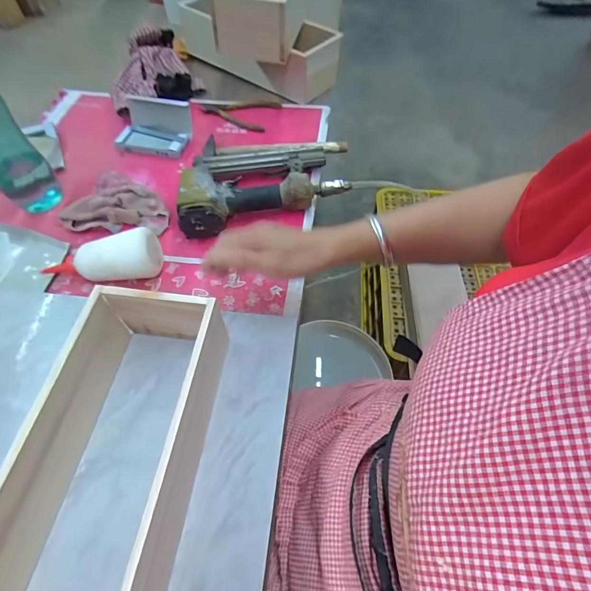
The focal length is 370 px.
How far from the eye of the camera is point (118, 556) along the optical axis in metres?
0.324

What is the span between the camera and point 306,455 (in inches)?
17.55

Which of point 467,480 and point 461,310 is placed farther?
point 461,310

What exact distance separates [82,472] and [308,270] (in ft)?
0.974

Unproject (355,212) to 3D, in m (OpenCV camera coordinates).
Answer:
(0.220, -0.304, 1.365)

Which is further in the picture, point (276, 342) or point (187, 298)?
point (276, 342)

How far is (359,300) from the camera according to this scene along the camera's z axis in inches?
51.61

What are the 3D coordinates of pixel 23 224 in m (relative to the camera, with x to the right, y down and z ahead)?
(-0.435, -0.114, 0.595)

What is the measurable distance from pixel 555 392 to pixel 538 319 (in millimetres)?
42

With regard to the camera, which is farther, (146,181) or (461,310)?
(146,181)

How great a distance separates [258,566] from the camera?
1.044 ft

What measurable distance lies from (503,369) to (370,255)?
22.2 cm

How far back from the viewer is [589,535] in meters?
0.142

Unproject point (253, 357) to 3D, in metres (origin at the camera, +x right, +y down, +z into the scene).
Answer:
(-0.048, 0.072, 0.427)

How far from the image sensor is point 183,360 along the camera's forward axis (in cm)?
42.9

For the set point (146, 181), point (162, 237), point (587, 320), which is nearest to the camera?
point (587, 320)

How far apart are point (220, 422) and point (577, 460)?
0.311 m

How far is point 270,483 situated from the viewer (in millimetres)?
356

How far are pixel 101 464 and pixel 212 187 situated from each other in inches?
14.48

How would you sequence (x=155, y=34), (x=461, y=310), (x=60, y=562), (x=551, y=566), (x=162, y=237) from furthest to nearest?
(x=155, y=34) → (x=162, y=237) → (x=60, y=562) → (x=461, y=310) → (x=551, y=566)

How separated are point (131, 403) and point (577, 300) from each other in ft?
1.323

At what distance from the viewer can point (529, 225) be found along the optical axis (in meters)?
0.299

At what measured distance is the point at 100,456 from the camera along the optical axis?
14.57 inches
